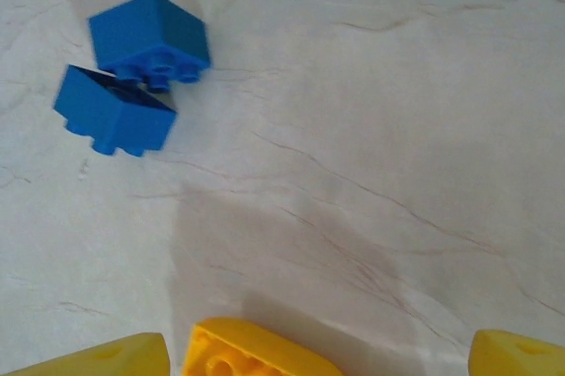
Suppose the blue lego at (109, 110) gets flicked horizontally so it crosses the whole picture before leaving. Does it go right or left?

right

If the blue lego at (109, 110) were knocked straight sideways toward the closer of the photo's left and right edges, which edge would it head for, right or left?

left

